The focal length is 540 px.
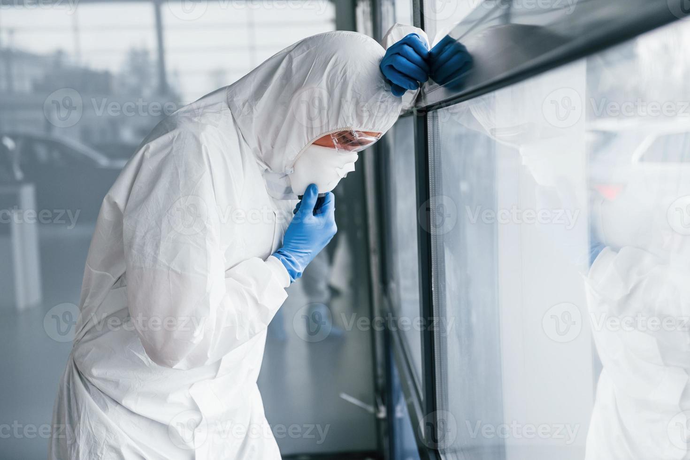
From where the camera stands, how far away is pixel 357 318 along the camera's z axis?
278 centimetres

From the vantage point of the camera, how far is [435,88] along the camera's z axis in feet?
3.21

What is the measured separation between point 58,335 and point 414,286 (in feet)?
6.04

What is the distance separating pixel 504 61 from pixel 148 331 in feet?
2.32

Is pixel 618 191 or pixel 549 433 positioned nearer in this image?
pixel 618 191

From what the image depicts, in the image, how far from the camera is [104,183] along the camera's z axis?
2.52 meters

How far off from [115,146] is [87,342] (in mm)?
1625

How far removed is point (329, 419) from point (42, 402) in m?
1.40

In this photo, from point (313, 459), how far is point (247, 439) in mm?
1736

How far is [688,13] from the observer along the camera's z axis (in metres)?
0.29

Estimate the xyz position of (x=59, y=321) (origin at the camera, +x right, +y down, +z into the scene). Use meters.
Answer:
(-1.38, 0.44, 2.59)

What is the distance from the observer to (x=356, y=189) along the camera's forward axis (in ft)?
8.75

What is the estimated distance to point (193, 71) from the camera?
2.54 m

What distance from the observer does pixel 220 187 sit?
1.01m

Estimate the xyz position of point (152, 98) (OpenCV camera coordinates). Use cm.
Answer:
(-91, -62, 254)

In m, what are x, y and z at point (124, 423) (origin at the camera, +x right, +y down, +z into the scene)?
(-0.45, 0.40, 1.10)

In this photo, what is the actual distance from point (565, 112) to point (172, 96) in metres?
2.33

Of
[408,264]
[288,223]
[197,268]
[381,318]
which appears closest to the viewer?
[197,268]

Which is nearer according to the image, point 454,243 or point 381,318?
point 454,243

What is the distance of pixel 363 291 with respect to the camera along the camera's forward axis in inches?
108

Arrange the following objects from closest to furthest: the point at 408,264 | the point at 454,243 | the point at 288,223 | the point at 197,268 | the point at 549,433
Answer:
the point at 549,433 → the point at 197,268 → the point at 454,243 → the point at 288,223 → the point at 408,264

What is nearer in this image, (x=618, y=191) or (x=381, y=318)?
(x=618, y=191)

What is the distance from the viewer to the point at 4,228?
251 centimetres
